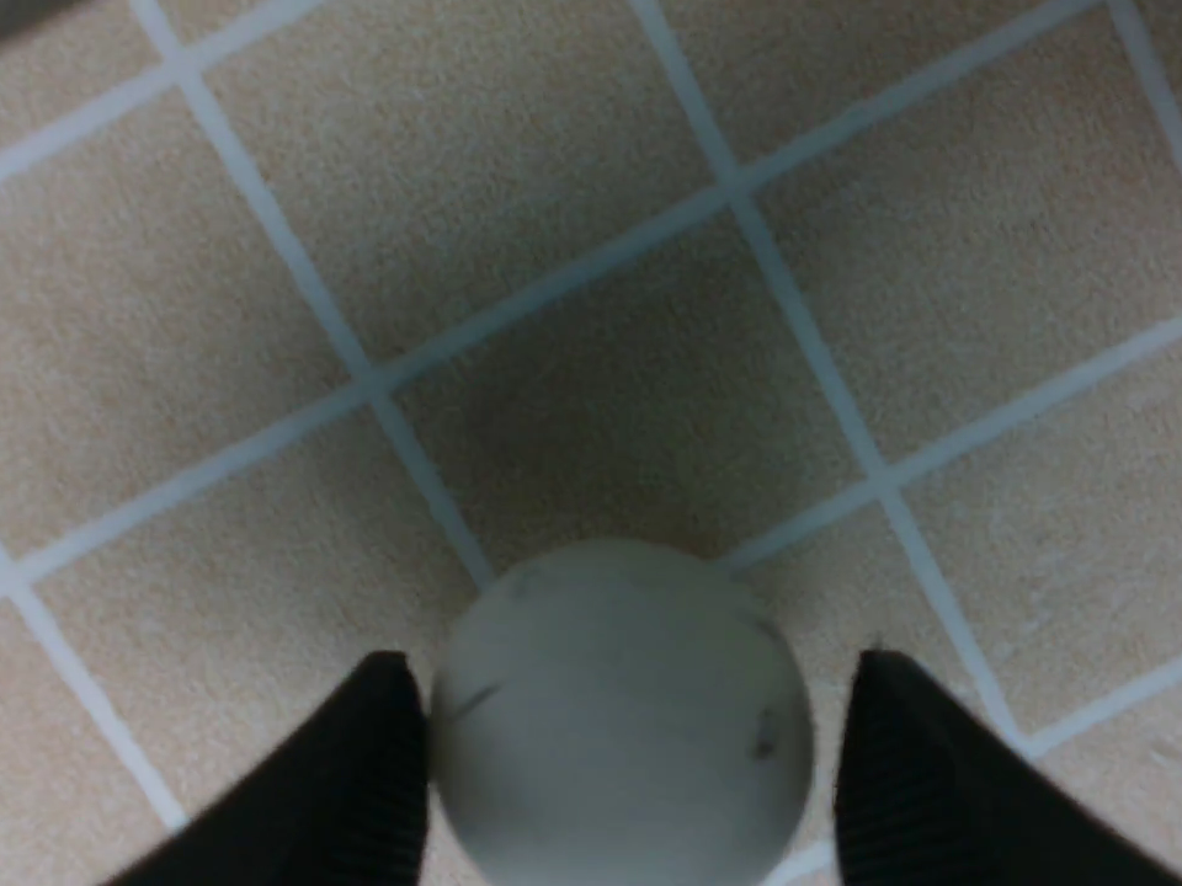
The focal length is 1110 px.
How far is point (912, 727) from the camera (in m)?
0.10
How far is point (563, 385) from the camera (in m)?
0.13
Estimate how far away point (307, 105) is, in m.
0.12
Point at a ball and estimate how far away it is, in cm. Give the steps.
Pixel: (626, 730)
Opposite edges: (431, 713), (809, 713)
Span in the image = 809 - 431 = 378 px
Physical span ≈ 3.7 cm
Distance from the camera = focal length × physical span / span in the image = 1110 × 3.7 / 378 = 10.9 cm
